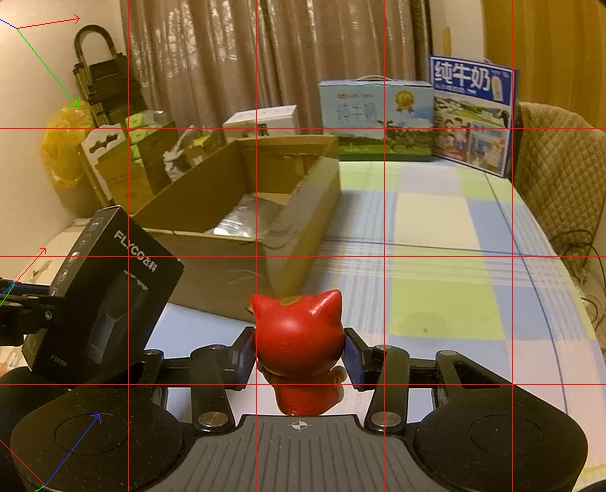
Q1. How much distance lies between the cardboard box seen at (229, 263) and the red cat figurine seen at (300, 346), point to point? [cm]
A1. 19.4

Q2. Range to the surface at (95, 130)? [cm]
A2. 118.9

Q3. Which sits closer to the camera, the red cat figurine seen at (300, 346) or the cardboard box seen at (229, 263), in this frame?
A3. red cat figurine

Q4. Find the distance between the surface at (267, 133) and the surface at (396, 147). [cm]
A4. 32.0

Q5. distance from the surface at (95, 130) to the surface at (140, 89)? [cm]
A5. 68.1

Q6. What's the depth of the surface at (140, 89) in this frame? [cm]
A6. 164.7

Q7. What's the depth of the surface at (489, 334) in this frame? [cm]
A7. 28.5

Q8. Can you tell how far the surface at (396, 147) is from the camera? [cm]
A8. 67.4

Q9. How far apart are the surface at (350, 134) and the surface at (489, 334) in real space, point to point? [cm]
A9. 54.9

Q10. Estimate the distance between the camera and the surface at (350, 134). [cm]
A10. 67.4

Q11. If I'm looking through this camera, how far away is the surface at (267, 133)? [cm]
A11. 69.7

